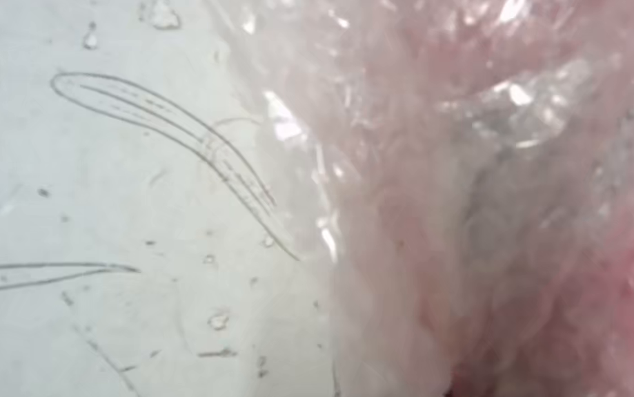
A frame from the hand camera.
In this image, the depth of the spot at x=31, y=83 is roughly 10.5 cm.
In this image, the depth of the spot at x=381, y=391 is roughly 9.7 cm.
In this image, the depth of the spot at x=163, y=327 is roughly 11.5 cm.
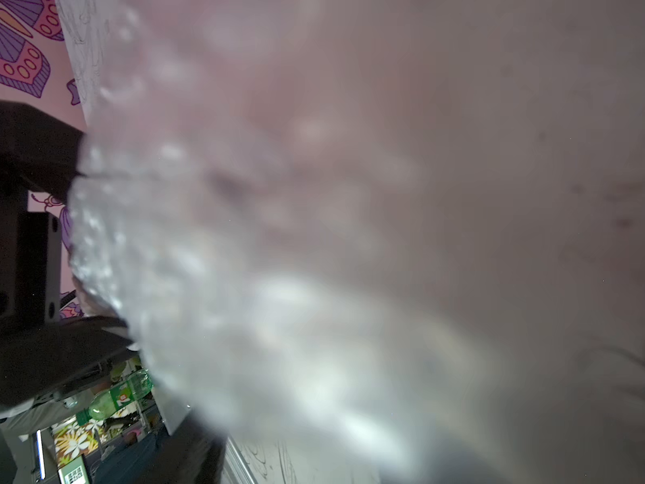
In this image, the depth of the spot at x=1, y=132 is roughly 8.7 cm.
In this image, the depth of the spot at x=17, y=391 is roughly 7.7 cm.
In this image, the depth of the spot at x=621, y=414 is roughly 5.6 cm.
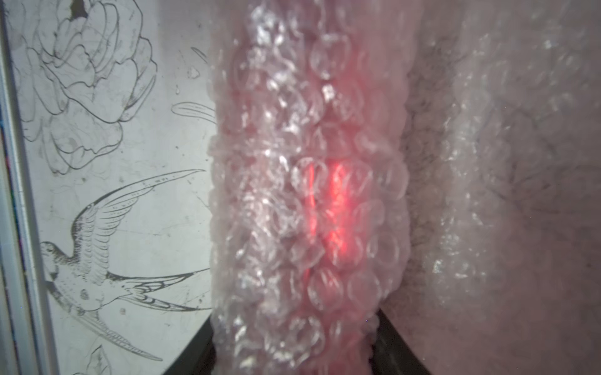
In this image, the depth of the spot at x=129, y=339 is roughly 15.3 cm.
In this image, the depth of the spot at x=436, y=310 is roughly 10.0 cm.
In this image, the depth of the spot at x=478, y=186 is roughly 9.0 cm.
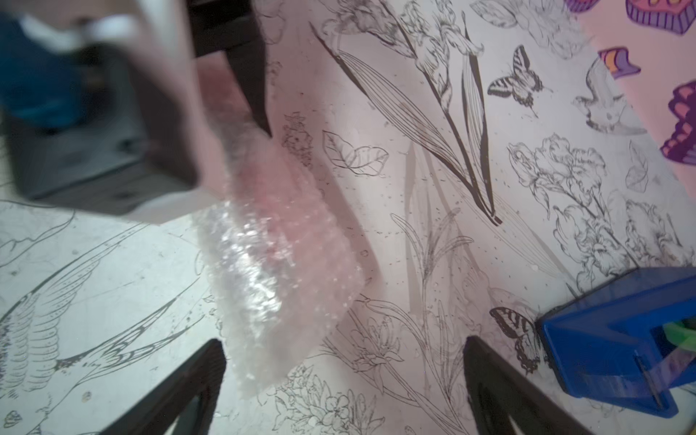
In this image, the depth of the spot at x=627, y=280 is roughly 24.3 cm.
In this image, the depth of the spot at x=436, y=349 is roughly 20.6 cm.
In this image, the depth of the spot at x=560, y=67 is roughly 31.7 cm.
